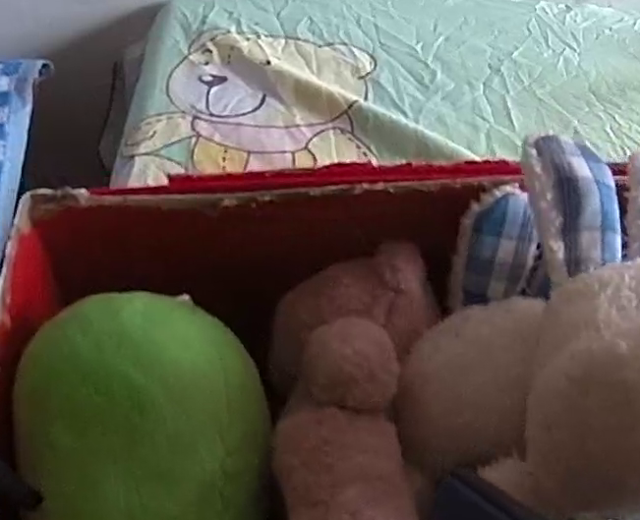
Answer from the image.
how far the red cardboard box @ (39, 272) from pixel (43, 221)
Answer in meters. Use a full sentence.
As the crow flies, the red cardboard box @ (39, 272) to pixel (43, 221) is 0.017 m.
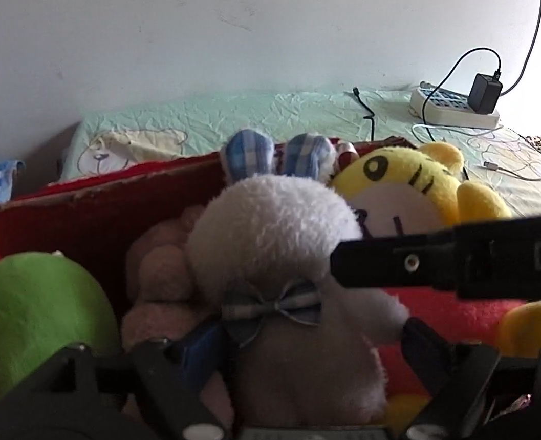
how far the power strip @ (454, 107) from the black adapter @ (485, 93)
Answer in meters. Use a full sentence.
As the crow flies, the power strip @ (454, 107) to the black adapter @ (485, 93) is 0.064 m.
